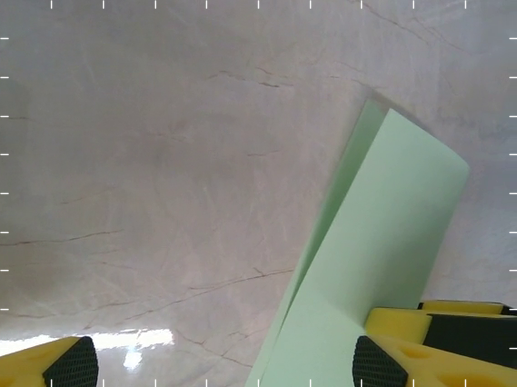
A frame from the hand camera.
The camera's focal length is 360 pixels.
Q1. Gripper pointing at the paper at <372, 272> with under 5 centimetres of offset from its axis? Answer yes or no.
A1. no

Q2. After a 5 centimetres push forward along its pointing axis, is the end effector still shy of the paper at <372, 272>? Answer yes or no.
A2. yes

